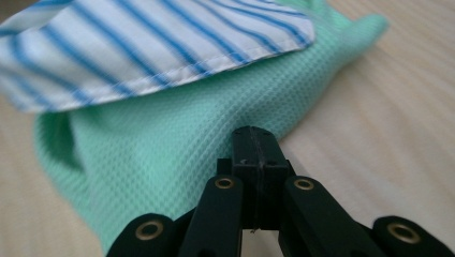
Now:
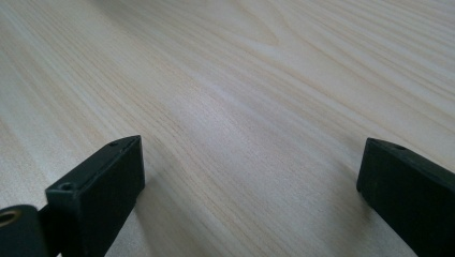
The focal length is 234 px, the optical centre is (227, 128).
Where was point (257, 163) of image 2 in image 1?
out of view
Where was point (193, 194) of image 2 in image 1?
out of view
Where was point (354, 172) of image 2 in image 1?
out of view
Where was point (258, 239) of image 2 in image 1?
out of view
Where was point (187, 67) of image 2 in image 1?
hidden
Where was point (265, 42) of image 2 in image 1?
[386, 177]
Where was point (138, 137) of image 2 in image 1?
on the gripper
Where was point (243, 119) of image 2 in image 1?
out of view
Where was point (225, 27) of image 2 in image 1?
[337, 141]
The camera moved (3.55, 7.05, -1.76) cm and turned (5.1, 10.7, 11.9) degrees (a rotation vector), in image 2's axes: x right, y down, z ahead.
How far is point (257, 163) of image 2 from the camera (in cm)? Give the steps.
In image 1: out of view, so can't triangulate
Estimated depth ≈ 10.4 cm
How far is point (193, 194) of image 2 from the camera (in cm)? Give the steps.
In image 1: out of view, so can't triangulate
Estimated depth ≈ 9.7 cm
